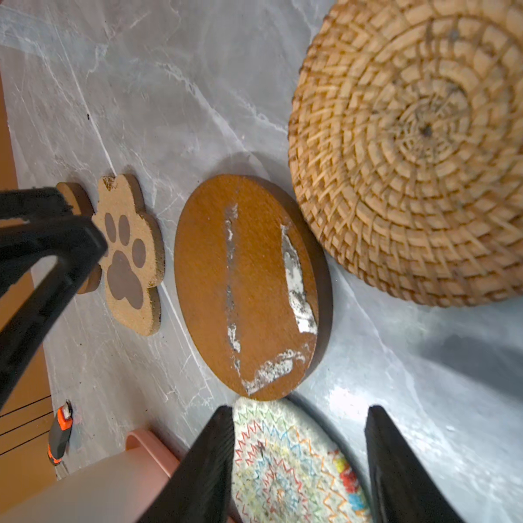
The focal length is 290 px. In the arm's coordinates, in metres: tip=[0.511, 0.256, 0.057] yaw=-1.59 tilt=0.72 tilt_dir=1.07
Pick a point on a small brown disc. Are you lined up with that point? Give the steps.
Small brown disc: pixel (252, 271)
Spot straight below the gripper: (358, 368)
Error right in the image ≈ -0.052 m
Error up in the image ≈ 0.035 m
Image right, in the arm's axes = (cos(yaw), sin(yaw)) = (cos(-1.59), sin(-1.59)) = (-0.019, -1.000)
Image up, in the arm's axes = (-sin(yaw), cos(yaw)) = (1.000, -0.019)
Move = error right × image right + error up × image up = -0.052 × (-0.019, -1.000) + 0.035 × (1.000, -0.019) = (0.036, 0.051) m
New position = tip + move = (0.511, 0.256) + (0.036, 0.051) = (0.547, 0.307) m
Length of the move = √(0.036² + 0.051²) = 0.062 m
Lined up (within 0.02 m)? 0.062 ≥ 0.02, so no
